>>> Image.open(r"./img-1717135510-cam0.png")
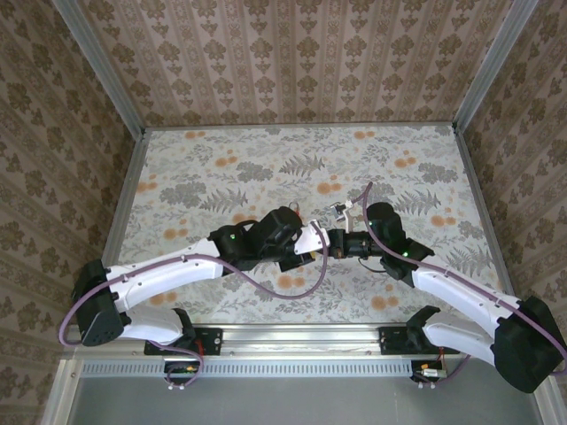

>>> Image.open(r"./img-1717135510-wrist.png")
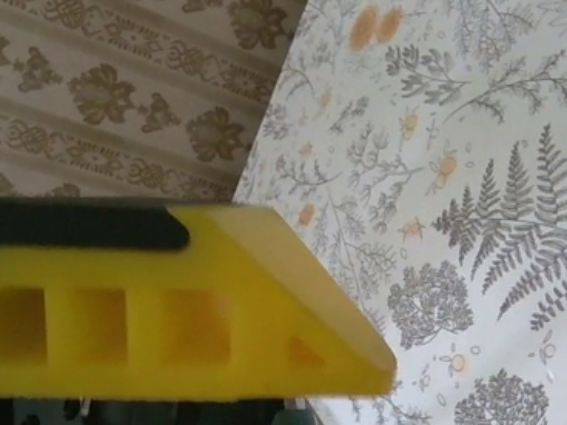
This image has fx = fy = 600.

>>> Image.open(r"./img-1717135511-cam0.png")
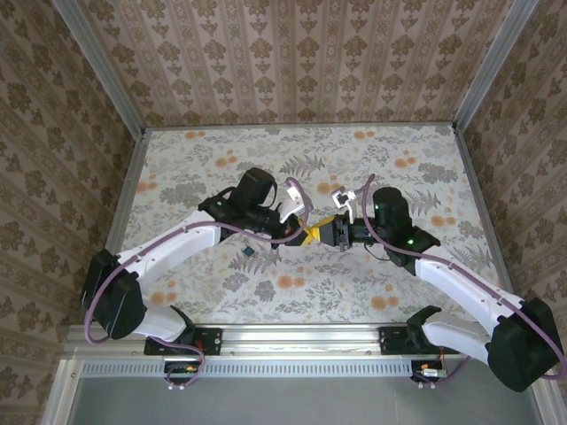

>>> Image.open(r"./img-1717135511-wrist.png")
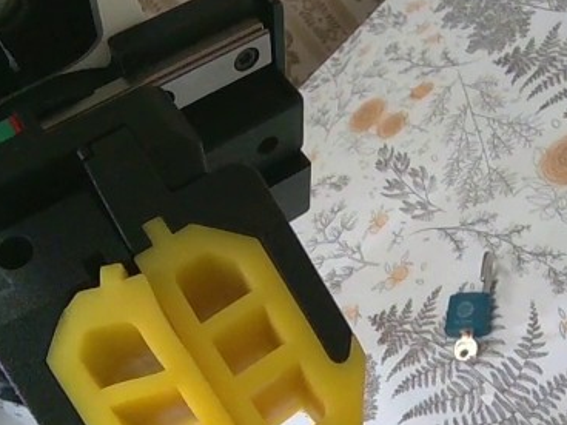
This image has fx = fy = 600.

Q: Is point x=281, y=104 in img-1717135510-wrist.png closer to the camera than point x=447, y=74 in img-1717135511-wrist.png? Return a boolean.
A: False
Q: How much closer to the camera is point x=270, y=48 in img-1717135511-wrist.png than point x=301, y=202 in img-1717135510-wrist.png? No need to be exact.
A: 0.40 m
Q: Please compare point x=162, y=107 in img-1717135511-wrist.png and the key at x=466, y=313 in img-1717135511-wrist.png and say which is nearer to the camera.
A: Point x=162, y=107 in img-1717135511-wrist.png
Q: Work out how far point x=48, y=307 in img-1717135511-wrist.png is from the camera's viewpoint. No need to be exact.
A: Approx. 0.10 m
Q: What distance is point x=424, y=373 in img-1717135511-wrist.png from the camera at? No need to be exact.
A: Approx. 0.35 m
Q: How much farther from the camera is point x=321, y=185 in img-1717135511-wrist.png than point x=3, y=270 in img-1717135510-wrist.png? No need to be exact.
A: 0.46 m
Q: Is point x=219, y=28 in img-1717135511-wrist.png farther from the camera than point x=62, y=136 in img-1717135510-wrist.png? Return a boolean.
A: False
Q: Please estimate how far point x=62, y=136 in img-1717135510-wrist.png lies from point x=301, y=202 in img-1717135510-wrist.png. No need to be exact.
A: Approx. 0.31 m
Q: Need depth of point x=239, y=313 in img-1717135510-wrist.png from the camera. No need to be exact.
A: Approx. 0.08 m
